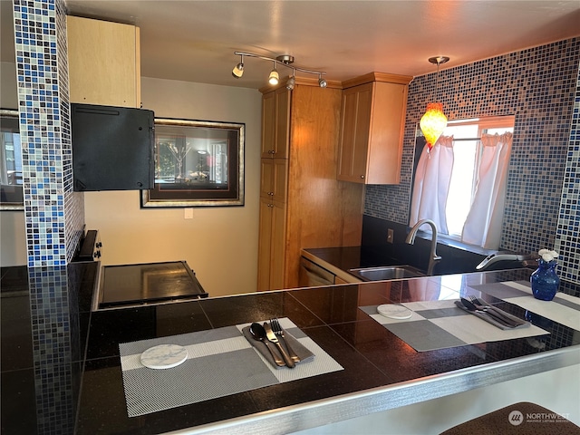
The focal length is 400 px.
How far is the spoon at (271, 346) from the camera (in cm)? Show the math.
Edges: (254, 322), (283, 366)
Physical span across the view: about 16.4 cm
Span in pixels = sqrt((283 - 254)^2 + (366 - 322)^2) = 53 px
Depth = focal length * physical span / span in pixels = 400 * 16.4 / 53 = 123.8 cm
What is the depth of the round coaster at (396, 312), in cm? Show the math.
Edges: (376, 310), (412, 313)
Physical span across the view: about 13.7 cm
Span in pixels = sqrt((412 - 376)^2 + (313 - 310)^2) = 36 px
Depth = focal length * physical span / span in pixels = 400 * 13.7 / 36 = 152.2 cm
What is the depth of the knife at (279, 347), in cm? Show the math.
Edges: (263, 323), (292, 367)
Physical span across the view: about 15.7 cm
Span in pixels = sqrt((292 - 263)^2 + (367 - 323)^2) = 53 px
Depth = focal length * physical span / span in pixels = 400 * 15.7 / 53 = 118.5 cm
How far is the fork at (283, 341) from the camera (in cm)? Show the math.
Edges: (270, 319), (294, 363)
Physical span across the view: about 15.6 cm
Span in pixels = sqrt((294 - 270)^2 + (363 - 319)^2) = 50 px
Depth = focal length * physical span / span in pixels = 400 * 15.6 / 50 = 124.8 cm
